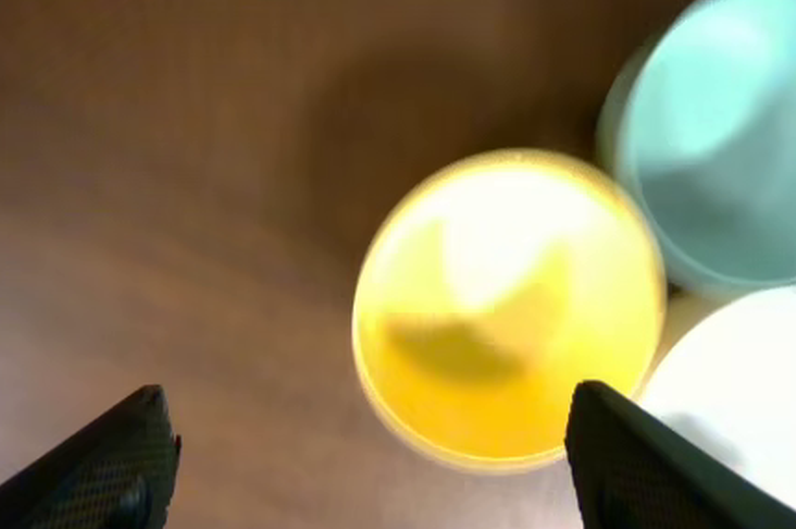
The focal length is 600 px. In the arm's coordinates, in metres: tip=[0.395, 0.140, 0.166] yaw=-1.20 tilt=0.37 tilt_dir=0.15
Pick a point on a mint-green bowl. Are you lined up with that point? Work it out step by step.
Mint-green bowl: at (765, 124)
Spot straight below the gripper: (341, 242)
Offset right in the picture ≈ 0.195 m
Offset up in the picture ≈ 0.055 m
Picture right, in the arm's axes = (cos(yaw), sin(yaw)) = (cos(-1.20), sin(-1.20)) = (0.362, -0.932)
Picture up, in the arm's axes = (-sin(yaw), cos(yaw)) = (0.932, 0.362)
Move = offset right · picture right + offset up · picture up = 0.195 · (0.362, -0.932) + 0.055 · (0.932, 0.362) = (0.122, -0.162) m
Goal = tip + move = (0.395, 0.140) + (0.122, -0.162) = (0.517, -0.022) m
Distance to move = √(0.122² + (-0.162)²) = 0.203 m
Lined up (within 0.02 m)? 0.203 ≥ 0.02, so no
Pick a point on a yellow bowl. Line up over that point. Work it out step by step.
Yellow bowl: at (509, 293)
Spot straight below the gripper: (341, 242)
Offset right in the picture ≈ 0.078 m
Offset up in the picture ≈ -0.024 m
Picture right, in the arm's axes = (cos(yaw), sin(yaw)) = (cos(-1.20), sin(-1.20)) = (0.362, -0.932)
Picture up, in the arm's axes = (-sin(yaw), cos(yaw)) = (0.932, 0.362)
Move = offset right · picture right + offset up · picture up = 0.078 · (0.362, -0.932) + (-0.024) · (0.932, 0.362) = (0.006, -0.081) m
Goal = tip + move = (0.395, 0.140) + (0.006, -0.081) = (0.401, 0.059) m
Distance to move = √(0.006² + (-0.081)²) = 0.081 m
Lined up before the move (within 0.02 m)? 0.081 ≥ 0.02, so no
